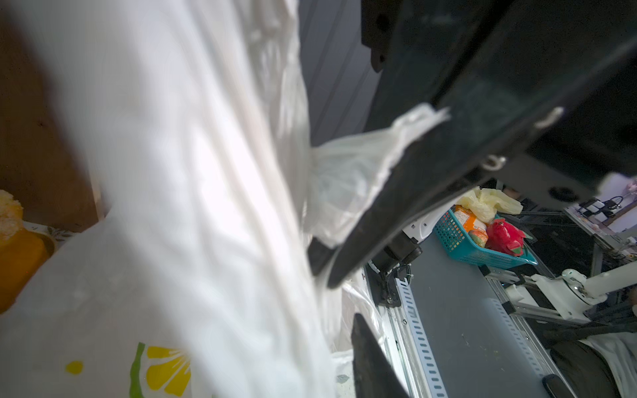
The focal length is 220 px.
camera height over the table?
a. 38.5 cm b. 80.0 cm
a. 38.5 cm

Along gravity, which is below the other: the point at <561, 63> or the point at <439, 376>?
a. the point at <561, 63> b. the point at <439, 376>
b. the point at <439, 376>

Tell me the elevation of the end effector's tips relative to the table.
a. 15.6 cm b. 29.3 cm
b. 29.3 cm

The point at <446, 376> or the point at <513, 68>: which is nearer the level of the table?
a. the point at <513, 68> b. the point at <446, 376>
b. the point at <446, 376>

